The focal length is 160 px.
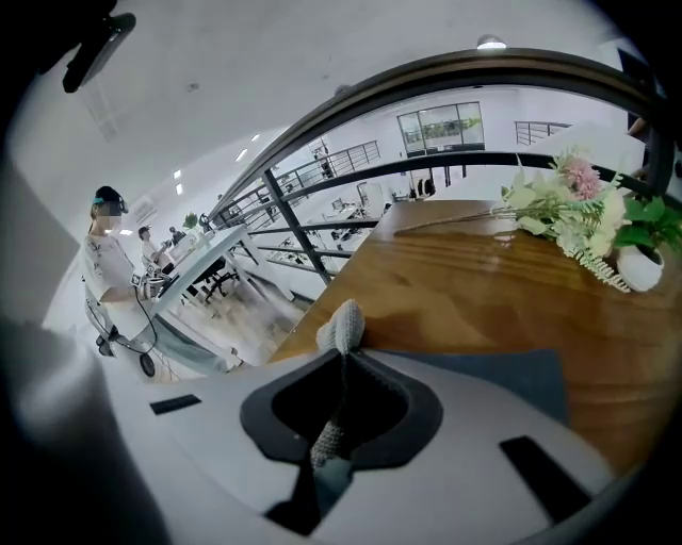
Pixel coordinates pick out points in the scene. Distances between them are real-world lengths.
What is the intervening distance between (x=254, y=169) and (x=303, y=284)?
92.0cm

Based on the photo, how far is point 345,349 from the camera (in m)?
0.100

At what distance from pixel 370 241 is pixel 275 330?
49.12 inches

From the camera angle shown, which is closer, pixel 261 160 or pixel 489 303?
pixel 489 303

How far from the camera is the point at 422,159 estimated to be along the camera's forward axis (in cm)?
32.5

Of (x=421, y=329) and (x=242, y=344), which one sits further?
(x=242, y=344)

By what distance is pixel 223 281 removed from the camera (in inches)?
83.22

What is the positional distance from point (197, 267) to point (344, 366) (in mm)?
1068

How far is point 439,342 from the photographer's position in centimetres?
10.3

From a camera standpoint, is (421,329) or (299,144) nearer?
(421,329)

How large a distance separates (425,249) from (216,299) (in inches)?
105.96

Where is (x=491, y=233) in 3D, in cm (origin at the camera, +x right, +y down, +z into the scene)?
(17.8, -4.5, 15.1)

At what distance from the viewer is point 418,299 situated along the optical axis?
13.7cm

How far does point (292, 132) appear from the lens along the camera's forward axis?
1.362 ft

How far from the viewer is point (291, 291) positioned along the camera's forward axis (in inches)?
53.49

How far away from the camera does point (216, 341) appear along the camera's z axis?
4.343 ft

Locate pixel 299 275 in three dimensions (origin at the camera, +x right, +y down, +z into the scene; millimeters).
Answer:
(-398, 42, 1417)

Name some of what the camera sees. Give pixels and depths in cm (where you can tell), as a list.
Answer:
- person (108, 271)
- cloth (343, 324): 10.9 cm
- notebook (512, 374)
